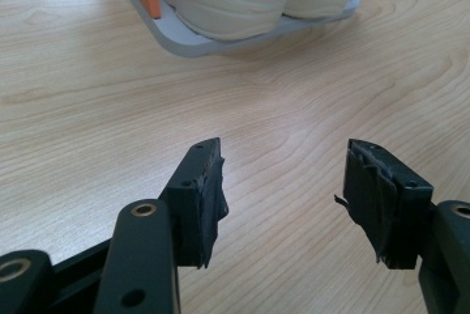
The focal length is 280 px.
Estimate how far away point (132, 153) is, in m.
0.169
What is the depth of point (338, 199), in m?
0.203
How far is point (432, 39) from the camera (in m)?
0.365
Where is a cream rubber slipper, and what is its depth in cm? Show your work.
Location: (226, 20)
Edges: (182, 20), (278, 20)
Apparent span = 278 - 182 = 96 px
Actual span ≈ 7.4 cm
Distance from the camera = focal length * actual span / apparent span = 280 * 7.4 / 96 = 21.6 cm
